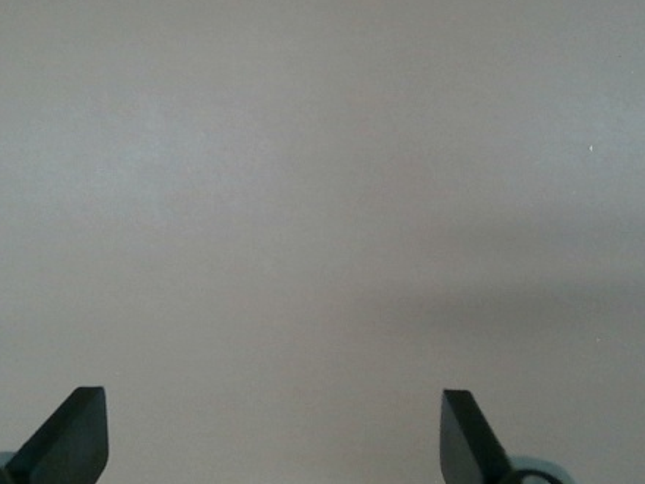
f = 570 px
dist the spot at 13,323 to the spot at 122,244?
A. 0.337m B. 0.154m
B
From this vantage point, how far off is the spot at 279,85?
A. 0.113m B. 0.604m C. 0.345m D. 0.198m
B
How far into the scene is the spot at 13,323, counting from the camera?
A. 0.979m B. 0.631m
B
Tell me how far into the scene the spot at 104,207 sits, measured from the camera.
A. 2.136m B. 0.618m C. 0.332m D. 1.149m
B
distance camera the spot at 75,348
A. 0.417m B. 0.633m
B
how far away is the spot at 104,207 from the spot at 584,109
A. 1.003m B. 0.530m
B
Could you estimate how far the spot at 584,109 is from the camera?
A. 1.002m B. 0.604m
B
Distance of the spot at 472,68 relative to the spot at 279,85?
A. 0.321m B. 0.208m
B
